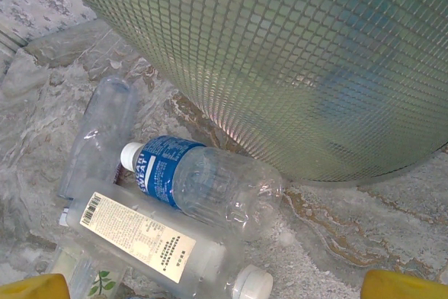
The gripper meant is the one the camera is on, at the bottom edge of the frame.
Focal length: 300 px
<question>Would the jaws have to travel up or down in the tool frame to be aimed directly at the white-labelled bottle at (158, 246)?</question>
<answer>down</answer>
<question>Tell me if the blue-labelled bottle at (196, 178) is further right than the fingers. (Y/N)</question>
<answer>N</answer>
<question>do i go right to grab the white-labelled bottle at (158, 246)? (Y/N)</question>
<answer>N</answer>
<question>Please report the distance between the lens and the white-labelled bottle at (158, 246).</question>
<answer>9.0 inches</answer>
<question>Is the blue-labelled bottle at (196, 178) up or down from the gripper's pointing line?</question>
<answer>down</answer>
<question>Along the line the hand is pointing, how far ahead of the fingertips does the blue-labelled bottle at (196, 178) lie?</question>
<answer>5.6 inches</answer>
